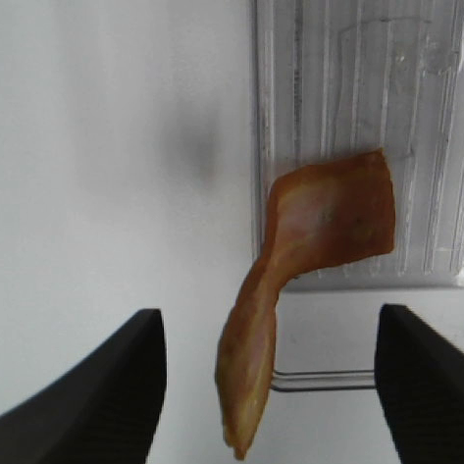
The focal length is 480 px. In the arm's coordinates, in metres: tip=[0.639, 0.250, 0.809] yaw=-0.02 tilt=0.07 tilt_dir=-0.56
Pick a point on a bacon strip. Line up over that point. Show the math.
Bacon strip: at (320, 226)
Spot straight below the gripper: (267, 327)
Gap right in the image ≈ 0.025 m
Gap up in the image ≈ -0.001 m
Image right, in the arm's axes = (cos(yaw), sin(yaw)) = (cos(-0.02), sin(-0.02)) = (1.000, -0.020)
Image up, in the arm's axes = (-sin(yaw), cos(yaw)) = (0.020, 1.000)
Move = gap right × image right + gap up × image up = 0.025 × (1.000, -0.020) + (-0.001) × (0.020, 1.000) = (0.025, -0.002) m
New position = tip + move = (0.639, 0.250) + (0.025, -0.002) = (0.664, 0.248) m
Distance to move = √(0.025² + (-0.002)²) = 0.025 m
Lined up to begin with (within 0.02 m)? 0.025 ≥ 0.02, so no
